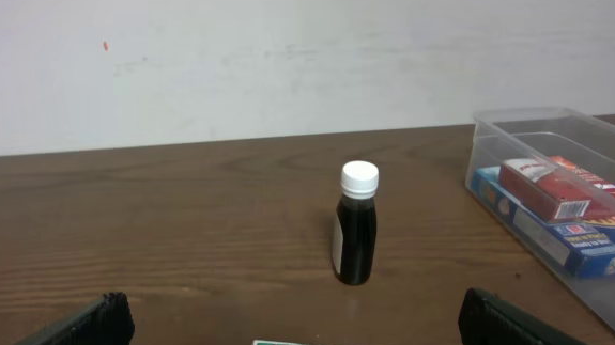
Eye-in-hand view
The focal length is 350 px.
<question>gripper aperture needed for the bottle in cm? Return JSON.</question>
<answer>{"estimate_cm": 3.4}</answer>
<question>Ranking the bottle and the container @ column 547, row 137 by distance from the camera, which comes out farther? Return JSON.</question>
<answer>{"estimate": "container"}</answer>
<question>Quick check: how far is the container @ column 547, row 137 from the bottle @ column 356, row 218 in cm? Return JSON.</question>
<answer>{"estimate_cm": 31.2}</answer>
